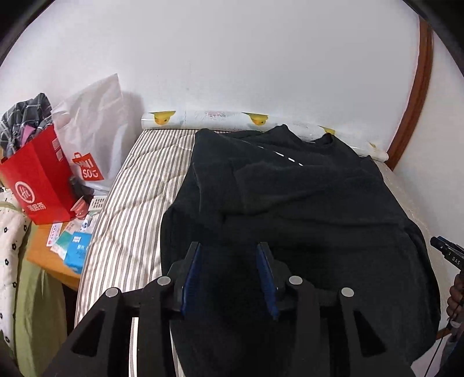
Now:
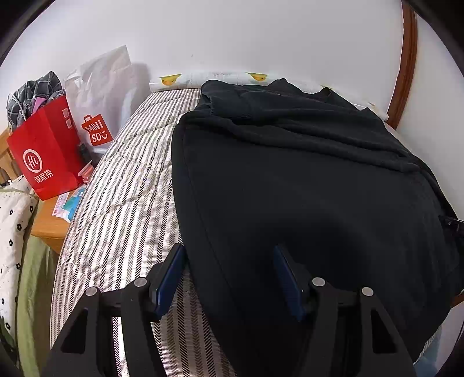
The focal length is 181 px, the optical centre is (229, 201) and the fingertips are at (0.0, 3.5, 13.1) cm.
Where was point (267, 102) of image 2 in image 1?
[261, 188]
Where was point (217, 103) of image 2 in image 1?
[207, 192]
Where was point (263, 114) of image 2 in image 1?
[255, 209]
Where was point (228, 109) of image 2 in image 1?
[218, 203]
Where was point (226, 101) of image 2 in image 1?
[217, 188]
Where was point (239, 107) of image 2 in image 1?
[230, 201]
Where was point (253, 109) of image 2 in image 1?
[244, 205]
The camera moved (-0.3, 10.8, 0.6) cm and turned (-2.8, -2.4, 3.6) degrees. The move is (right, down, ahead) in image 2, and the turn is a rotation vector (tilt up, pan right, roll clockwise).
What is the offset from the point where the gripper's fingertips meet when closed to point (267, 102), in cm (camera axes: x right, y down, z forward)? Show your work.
Same point in image 1: (261, 188)
Lens distortion: too large to triangulate
Depth by eye ≈ 22.8 cm
Right of the camera ≈ 5.4 cm
Down from the camera ≈ -14.1 cm
From the fingertips = (right, down, depth) - fingertips = (5.4, -14.1, 22.8) - (0.0, 3.5, 13.1) = (5.4, -17.6, 9.7) cm
Between the fingers? no
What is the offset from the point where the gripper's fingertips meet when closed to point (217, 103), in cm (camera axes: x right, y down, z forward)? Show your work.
Same point in image 1: (207, 192)
Lens distortion: too large to triangulate
Depth by eye ≈ 20.9 cm
Right of the camera ≈ -1.6 cm
Down from the camera ≈ -12.6 cm
From the fingertips = (right, down, depth) - fingertips = (-1.6, -12.6, 20.9) - (0.0, 3.5, 13.1) = (-1.6, -16.1, 7.8) cm
Between the fingers? no
